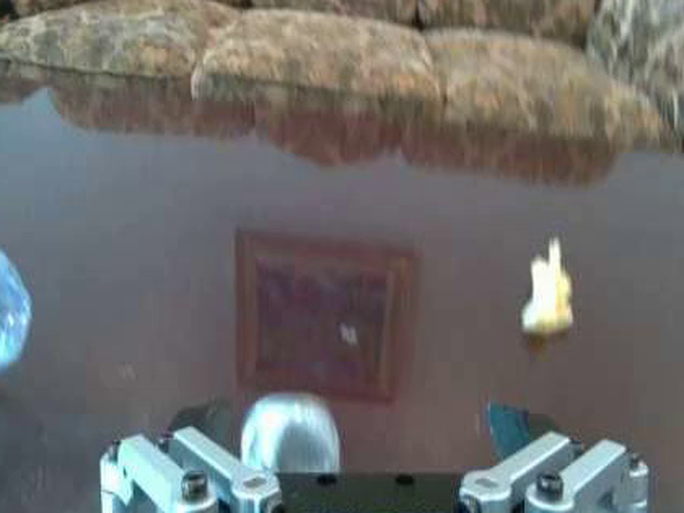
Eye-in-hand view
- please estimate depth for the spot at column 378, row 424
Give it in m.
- 0.372m.
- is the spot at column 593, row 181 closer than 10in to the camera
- no
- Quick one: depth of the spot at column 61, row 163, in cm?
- I'd estimate 61.5cm.
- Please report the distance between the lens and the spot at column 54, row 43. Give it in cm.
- The camera is 116.9cm from the spot at column 54, row 43.
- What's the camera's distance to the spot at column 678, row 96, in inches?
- Close to 46.7in.
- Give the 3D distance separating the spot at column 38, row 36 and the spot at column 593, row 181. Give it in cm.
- It comes to 116.8cm.
